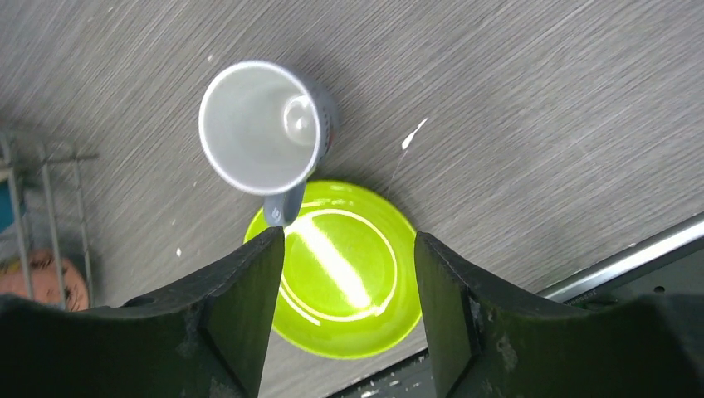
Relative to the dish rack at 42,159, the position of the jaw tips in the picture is lower.
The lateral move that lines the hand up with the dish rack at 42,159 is 289 mm to the left.
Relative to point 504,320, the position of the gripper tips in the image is higher.
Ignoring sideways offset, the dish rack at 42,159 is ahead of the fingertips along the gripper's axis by 157 mm.
